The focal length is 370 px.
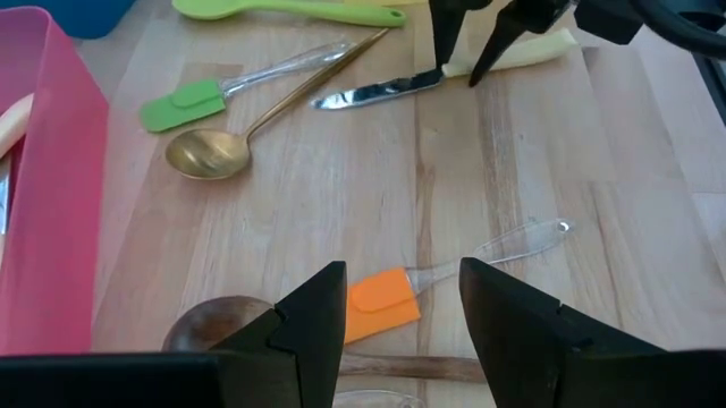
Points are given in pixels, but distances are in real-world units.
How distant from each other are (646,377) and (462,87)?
0.910ft

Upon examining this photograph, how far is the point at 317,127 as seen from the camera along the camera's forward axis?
0.906ft

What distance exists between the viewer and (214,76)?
29.8 cm

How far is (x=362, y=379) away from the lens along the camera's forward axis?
0.204m

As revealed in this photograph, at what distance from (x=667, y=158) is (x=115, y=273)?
0.385 m

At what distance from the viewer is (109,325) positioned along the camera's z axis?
216 mm

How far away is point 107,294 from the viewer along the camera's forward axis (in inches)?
8.82

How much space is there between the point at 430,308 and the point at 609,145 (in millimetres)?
182

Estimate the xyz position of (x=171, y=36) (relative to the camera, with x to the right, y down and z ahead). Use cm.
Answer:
(-17.0, -15.0, 31.8)

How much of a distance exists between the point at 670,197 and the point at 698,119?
79 mm

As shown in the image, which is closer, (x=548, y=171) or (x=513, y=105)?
(x=548, y=171)

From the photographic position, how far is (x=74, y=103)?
0.236m

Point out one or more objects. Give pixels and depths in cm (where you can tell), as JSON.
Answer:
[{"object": "lime green plastic spoon", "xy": [284, 9]}, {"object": "gold metal spoon", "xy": [210, 153], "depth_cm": 24.1}, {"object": "dark brown wooden spoon", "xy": [216, 323], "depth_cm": 19.3}]

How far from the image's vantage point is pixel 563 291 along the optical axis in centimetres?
22.3

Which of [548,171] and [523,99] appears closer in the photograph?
[548,171]

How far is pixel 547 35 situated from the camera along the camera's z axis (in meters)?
0.306

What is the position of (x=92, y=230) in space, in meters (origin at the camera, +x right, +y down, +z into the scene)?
(-0.176, 0.015, 0.234)

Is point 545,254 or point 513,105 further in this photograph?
point 513,105
